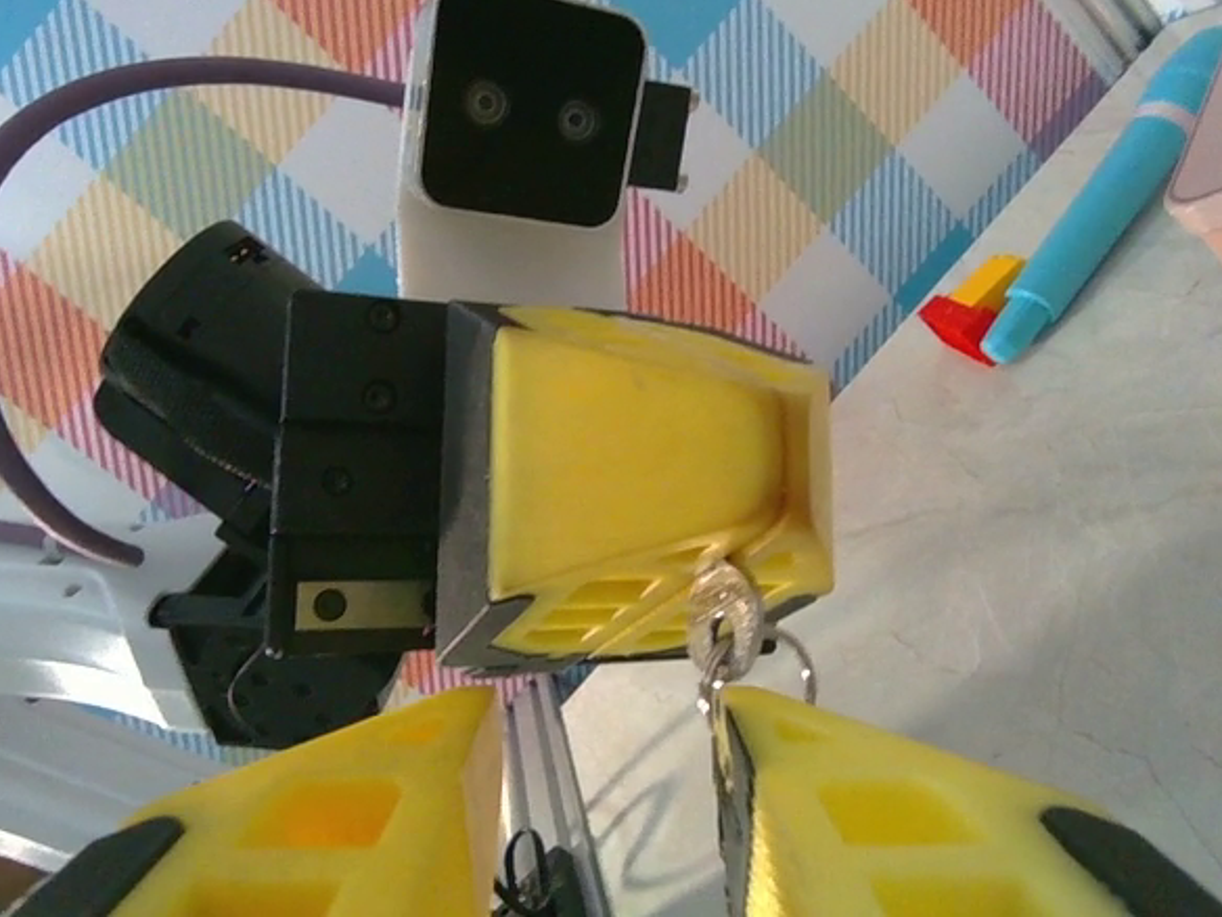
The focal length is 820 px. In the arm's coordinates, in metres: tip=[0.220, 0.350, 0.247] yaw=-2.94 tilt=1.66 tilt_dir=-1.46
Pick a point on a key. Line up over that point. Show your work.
Key: pixel (725, 604)
Where the gripper would land: below the picture
Offset right in the picture: about 0.017 m
Offset up in the picture: about 0.008 m
Picture right, in the arm's axes = (cos(yaw), sin(yaw)) = (cos(-2.94), sin(-2.94)) = (-0.980, -0.200)
Picture up, in the arm's axes = (-sin(yaw), cos(yaw)) = (0.200, -0.980)
Move = offset right * picture right + offset up * picture up = 0.017 * (-0.980, -0.200) + 0.008 * (0.200, -0.980) = (-0.015, -0.011) m
New position = tip + move = (0.220, 0.350) + (-0.015, -0.011) = (0.205, 0.339) m
Distance to move = sqrt((-0.015)^2 + (-0.011)^2) = 0.019 m
Lined up to begin with (within 0.02 m)? 0.019 < 0.02, so yes
